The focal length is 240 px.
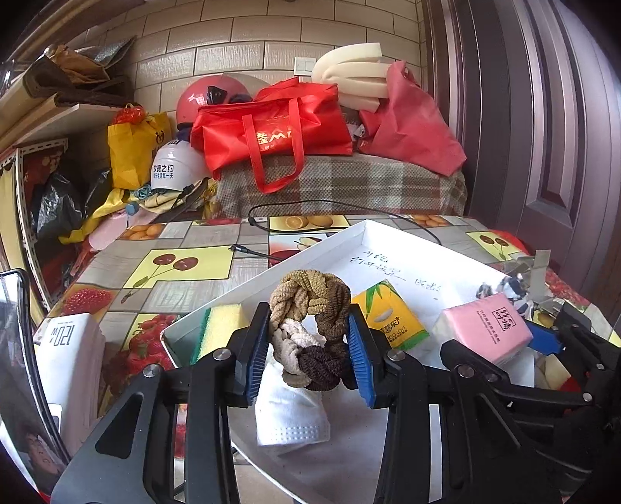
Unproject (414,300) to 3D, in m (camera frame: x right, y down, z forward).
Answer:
(0.119, 0.052, 0.245)

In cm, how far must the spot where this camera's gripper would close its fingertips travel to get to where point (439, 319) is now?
9.0

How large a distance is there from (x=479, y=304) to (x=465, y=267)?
151 millimetres

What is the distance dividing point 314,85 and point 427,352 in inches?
25.49

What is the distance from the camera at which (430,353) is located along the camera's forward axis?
145 millimetres

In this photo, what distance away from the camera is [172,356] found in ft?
0.422

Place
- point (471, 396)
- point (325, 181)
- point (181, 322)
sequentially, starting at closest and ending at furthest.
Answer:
point (471, 396), point (181, 322), point (325, 181)

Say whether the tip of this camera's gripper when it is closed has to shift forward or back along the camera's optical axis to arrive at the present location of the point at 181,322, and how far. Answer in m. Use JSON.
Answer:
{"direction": "forward", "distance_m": 0.021}

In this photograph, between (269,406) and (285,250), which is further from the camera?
(285,250)

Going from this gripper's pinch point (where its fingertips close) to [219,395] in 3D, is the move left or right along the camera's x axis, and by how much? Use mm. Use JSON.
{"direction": "left", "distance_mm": 26}

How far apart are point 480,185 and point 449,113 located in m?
0.277

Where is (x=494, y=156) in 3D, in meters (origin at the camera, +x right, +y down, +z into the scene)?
(0.627, -0.328, 0.568)

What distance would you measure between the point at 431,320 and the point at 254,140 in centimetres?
49.8

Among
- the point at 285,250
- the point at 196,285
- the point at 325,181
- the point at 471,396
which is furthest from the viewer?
the point at 325,181

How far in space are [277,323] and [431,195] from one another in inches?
24.94

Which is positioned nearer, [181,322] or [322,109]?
[181,322]

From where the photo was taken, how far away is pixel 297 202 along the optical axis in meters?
0.580

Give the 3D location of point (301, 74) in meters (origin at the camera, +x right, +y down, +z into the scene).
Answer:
(-0.023, -0.672, 0.710)

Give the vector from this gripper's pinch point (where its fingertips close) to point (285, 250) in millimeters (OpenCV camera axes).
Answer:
(-34, -40, 238)

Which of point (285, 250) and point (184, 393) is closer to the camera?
point (184, 393)

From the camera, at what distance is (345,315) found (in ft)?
0.359

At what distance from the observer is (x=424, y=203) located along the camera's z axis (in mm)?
602

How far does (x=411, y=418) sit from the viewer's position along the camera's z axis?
0.050m

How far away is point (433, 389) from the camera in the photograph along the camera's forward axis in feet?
0.211

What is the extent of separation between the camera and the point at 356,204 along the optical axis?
24.16 inches

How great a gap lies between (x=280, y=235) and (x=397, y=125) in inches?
17.00

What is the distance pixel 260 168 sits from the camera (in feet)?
1.700
